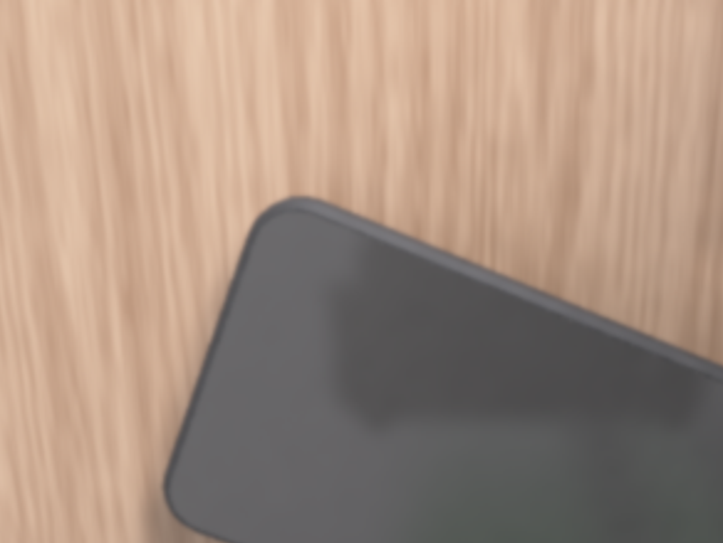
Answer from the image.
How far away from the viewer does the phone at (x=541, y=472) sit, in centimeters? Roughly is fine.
19 centimeters

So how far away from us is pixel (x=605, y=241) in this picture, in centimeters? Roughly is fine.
19 centimeters

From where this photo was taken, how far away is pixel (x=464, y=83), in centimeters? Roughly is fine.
19 centimeters

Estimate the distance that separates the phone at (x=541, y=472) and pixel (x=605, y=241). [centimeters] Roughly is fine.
5 centimeters

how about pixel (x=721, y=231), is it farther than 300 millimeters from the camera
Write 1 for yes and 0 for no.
0

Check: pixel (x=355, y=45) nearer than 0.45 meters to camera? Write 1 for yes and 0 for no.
1

